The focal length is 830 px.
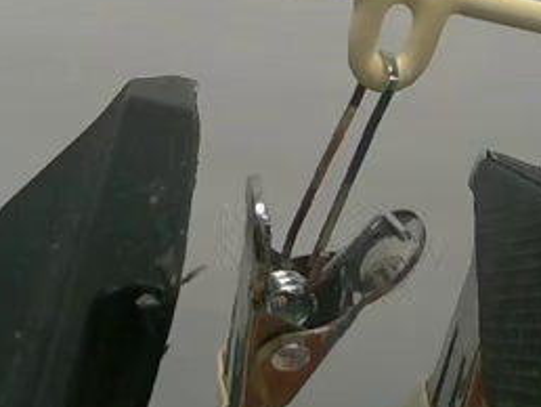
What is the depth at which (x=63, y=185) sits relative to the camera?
0.247ft

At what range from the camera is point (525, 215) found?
0.304 feet

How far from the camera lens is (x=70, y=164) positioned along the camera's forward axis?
0.255ft

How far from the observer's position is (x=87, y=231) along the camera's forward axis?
0.069 meters

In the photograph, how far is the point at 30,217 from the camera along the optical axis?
7.2 cm

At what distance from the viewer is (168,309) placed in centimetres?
6.8

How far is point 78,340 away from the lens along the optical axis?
0.204 feet

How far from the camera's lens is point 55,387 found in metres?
0.059

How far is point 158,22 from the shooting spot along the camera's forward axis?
24.25 inches
